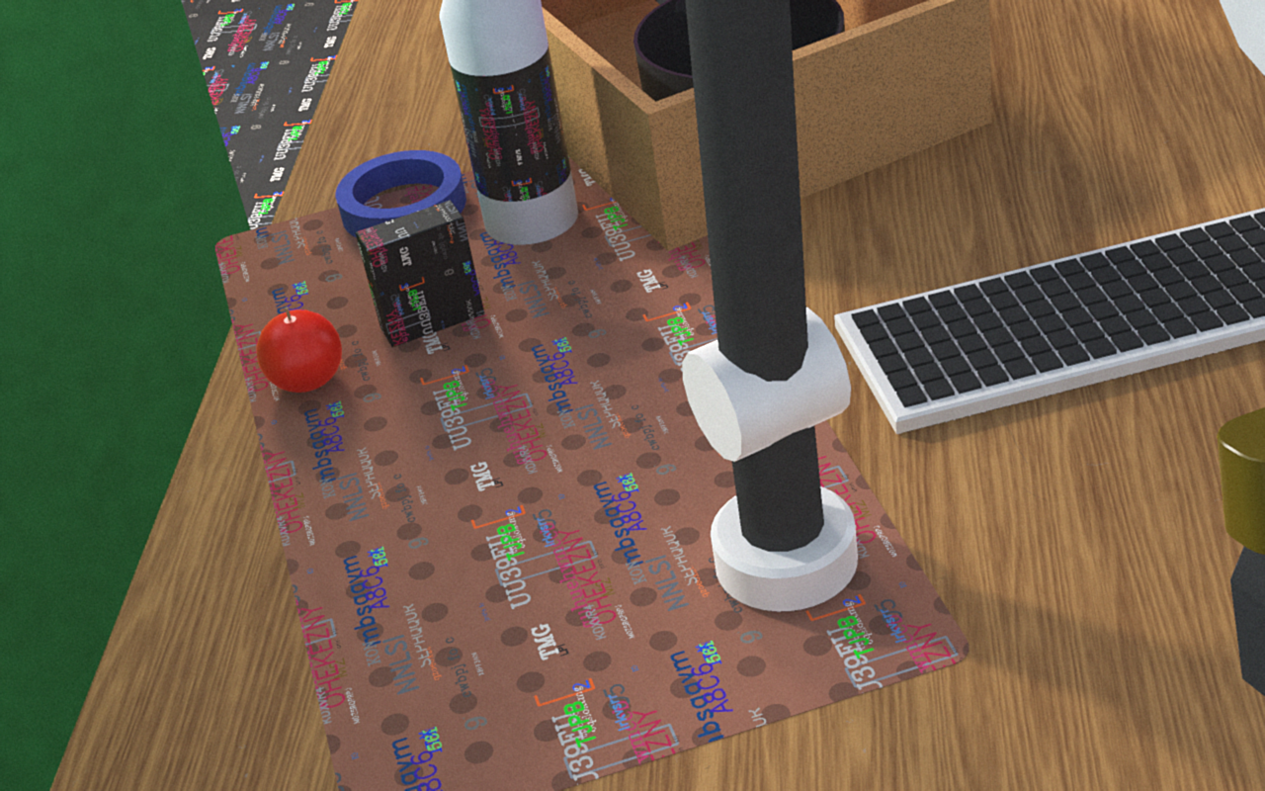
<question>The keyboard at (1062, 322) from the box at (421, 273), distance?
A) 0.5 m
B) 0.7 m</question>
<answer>A</answer>
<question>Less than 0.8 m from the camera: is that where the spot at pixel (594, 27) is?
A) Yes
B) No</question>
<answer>B</answer>
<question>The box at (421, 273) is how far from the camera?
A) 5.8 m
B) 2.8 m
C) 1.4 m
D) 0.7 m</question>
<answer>C</answer>
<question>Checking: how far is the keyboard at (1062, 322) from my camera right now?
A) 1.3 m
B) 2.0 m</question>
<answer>A</answer>
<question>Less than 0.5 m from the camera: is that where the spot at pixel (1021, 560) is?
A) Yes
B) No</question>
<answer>B</answer>
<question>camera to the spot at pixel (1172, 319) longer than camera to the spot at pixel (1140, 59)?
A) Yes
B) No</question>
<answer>B</answer>
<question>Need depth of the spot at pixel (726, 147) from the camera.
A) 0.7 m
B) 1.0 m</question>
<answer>B</answer>
